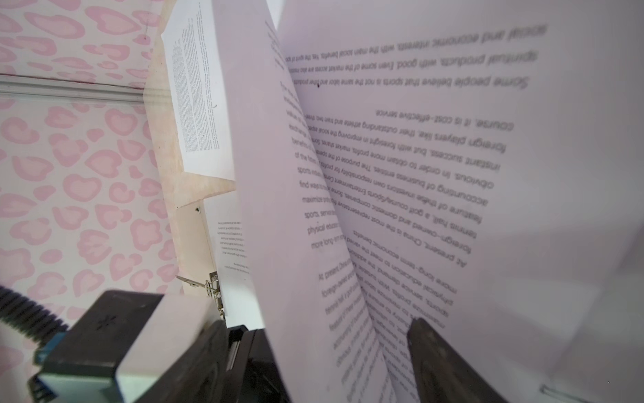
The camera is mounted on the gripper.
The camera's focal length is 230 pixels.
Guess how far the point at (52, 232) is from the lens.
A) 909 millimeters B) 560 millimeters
B)
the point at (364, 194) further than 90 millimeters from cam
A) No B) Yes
B)
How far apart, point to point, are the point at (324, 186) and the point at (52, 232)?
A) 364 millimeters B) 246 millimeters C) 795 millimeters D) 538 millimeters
C)
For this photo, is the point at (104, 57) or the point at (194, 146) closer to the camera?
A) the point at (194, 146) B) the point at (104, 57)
A)
